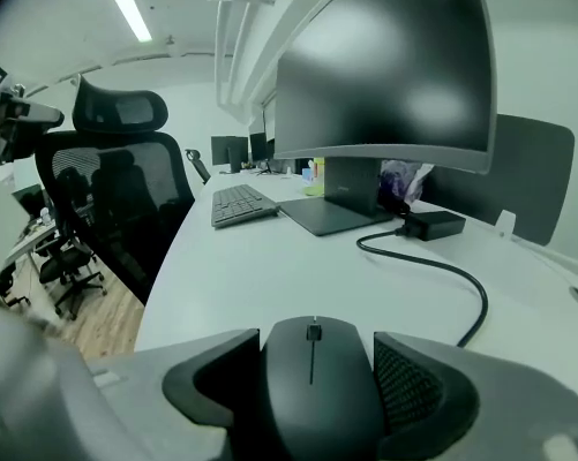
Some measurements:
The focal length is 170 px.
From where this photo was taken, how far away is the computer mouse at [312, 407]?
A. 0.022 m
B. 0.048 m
B
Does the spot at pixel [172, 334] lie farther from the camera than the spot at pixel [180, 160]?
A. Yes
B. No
B
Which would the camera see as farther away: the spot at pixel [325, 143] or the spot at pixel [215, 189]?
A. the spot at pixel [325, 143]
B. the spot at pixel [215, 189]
B
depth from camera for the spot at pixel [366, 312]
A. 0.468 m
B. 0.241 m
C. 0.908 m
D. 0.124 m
D
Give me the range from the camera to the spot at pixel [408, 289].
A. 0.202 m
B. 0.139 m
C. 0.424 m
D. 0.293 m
B
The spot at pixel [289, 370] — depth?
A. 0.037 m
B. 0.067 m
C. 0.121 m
B
